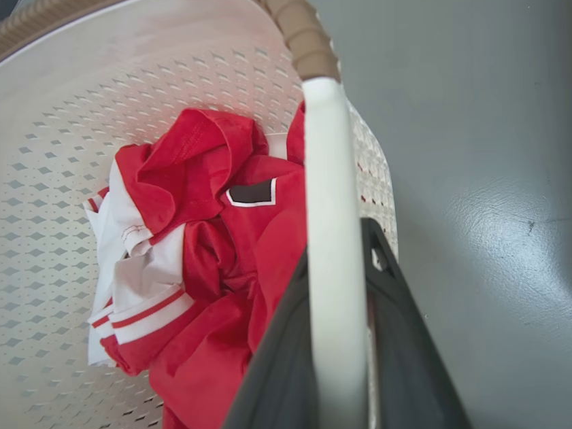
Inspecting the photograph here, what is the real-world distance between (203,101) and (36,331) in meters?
0.190

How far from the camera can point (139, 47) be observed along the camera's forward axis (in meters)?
0.171

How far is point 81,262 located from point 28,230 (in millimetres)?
39

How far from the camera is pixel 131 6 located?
0.143 meters

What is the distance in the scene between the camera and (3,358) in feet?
0.760

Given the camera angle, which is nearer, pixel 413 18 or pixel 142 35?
pixel 142 35

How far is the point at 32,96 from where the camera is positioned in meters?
0.204

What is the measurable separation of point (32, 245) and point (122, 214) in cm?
7.1

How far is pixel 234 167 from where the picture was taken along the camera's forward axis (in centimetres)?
21.0

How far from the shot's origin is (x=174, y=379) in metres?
0.175

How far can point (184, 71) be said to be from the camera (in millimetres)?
186

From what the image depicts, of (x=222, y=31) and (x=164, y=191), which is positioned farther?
(x=164, y=191)

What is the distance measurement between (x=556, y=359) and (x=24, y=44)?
34.5 centimetres

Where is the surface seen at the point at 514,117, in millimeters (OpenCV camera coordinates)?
(147, -62, 194)

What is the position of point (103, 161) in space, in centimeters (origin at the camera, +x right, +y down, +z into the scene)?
(-13.0, -3.8, 25.7)

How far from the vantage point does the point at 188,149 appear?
0.728ft

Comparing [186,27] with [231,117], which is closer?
[186,27]

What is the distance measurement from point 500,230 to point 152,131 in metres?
0.247

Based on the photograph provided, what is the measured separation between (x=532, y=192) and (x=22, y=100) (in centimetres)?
30.9

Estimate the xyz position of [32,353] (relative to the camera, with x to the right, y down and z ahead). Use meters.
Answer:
(-0.165, 0.091, 0.240)

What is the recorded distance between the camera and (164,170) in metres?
0.225
